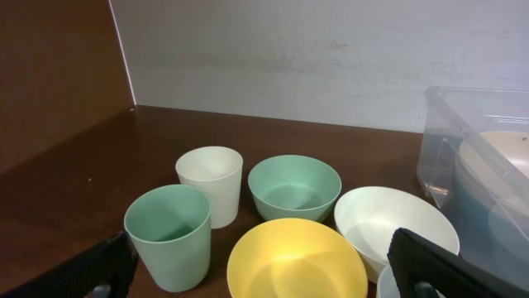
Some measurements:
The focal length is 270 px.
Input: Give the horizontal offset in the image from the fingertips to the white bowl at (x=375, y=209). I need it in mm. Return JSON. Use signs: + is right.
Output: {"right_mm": 141}
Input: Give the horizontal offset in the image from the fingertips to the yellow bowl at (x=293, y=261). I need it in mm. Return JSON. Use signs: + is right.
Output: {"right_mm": 30}
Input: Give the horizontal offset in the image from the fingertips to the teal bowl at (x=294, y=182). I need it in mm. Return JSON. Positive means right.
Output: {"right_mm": 44}
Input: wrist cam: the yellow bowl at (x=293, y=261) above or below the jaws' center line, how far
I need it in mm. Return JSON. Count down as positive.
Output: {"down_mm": 161}
